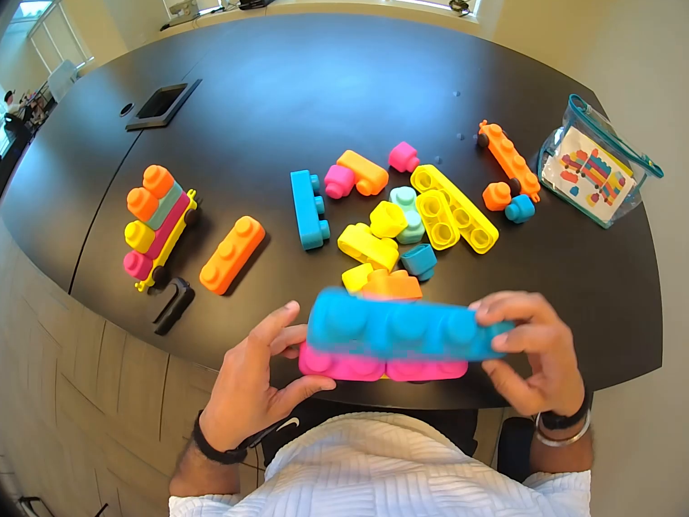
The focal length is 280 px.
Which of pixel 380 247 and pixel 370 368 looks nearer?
pixel 370 368

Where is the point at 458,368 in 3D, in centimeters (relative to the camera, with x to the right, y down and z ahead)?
(11.8, 11.6, 25.8)

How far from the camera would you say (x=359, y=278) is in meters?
0.386

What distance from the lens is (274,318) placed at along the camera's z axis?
22.6 centimetres

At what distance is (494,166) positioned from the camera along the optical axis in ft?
1.631

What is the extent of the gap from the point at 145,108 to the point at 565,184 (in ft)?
3.839

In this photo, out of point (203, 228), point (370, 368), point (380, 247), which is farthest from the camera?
point (203, 228)

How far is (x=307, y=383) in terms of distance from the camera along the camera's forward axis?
25.5cm

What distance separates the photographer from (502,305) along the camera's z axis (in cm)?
19.7

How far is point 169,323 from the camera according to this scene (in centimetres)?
39.8

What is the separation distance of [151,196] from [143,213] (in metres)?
0.029

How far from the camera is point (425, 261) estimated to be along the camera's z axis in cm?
39.3

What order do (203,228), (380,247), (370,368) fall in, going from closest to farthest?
(370,368) → (380,247) → (203,228)

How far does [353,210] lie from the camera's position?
0.486m

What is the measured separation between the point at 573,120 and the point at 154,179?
0.780 meters

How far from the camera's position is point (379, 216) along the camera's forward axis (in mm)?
404

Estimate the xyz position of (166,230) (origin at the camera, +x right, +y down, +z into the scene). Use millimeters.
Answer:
(-314, -46, 415)

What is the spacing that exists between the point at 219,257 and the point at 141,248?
15.1cm

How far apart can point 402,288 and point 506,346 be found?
197 millimetres

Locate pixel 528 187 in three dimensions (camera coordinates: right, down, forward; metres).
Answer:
(0.356, -0.137, 0.442)

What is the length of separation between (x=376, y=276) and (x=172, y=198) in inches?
14.08

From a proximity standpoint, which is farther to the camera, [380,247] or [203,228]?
[203,228]
